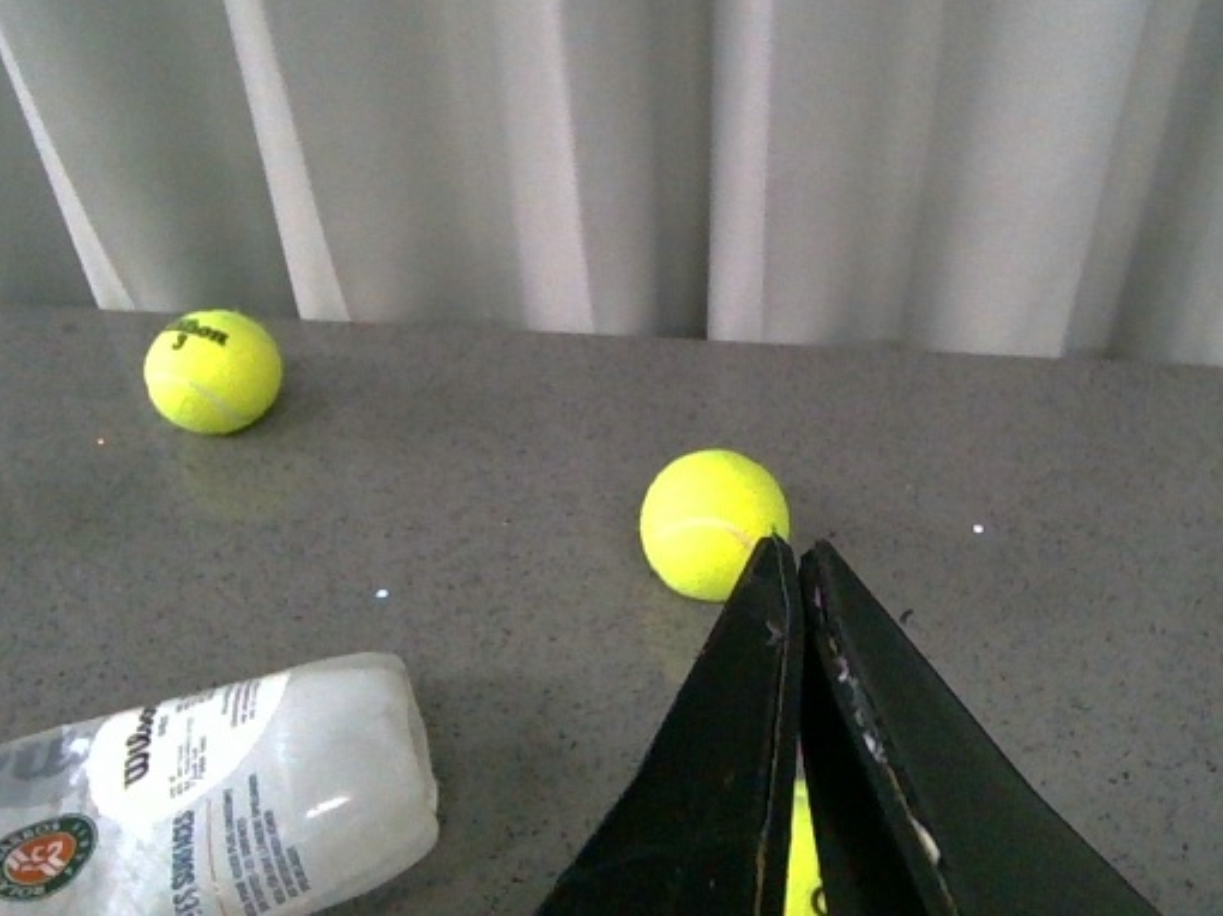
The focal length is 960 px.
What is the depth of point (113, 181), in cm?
60.2
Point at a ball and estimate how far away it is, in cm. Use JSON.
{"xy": [212, 370], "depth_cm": 50.4}
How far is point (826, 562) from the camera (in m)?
0.092
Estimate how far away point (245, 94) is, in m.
0.582
